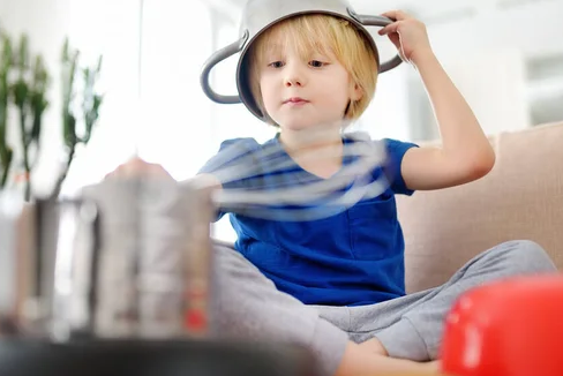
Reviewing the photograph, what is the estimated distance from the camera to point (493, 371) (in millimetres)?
406

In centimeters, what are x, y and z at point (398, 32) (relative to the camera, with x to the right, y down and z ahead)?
(18, -23, 99)

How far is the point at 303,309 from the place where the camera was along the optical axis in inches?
25.8

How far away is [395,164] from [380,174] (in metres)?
0.03

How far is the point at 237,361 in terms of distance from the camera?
1.14ft

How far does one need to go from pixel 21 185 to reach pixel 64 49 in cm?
40

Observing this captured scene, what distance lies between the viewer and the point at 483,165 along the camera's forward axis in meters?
0.92

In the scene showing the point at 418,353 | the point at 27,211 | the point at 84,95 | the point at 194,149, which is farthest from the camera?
the point at 194,149

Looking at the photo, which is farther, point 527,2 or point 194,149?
point 527,2

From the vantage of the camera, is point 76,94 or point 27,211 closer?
point 27,211

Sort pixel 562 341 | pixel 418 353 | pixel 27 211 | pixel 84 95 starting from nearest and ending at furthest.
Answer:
pixel 562 341
pixel 27 211
pixel 418 353
pixel 84 95

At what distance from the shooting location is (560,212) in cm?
101

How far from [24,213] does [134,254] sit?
3.5 inches

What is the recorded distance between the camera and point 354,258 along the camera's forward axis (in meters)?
0.95

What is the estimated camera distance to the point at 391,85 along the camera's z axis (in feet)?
14.5

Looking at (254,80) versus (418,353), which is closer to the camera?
(418,353)

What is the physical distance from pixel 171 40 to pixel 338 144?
2.26 metres

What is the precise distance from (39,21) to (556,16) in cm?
308

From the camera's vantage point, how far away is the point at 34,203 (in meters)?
0.42

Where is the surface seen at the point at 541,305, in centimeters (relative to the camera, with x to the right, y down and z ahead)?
(16, 7, 40)

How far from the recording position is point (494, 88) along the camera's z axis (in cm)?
406

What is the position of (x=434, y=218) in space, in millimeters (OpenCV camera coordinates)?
(258, 52, 1123)

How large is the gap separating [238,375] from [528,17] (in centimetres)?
419
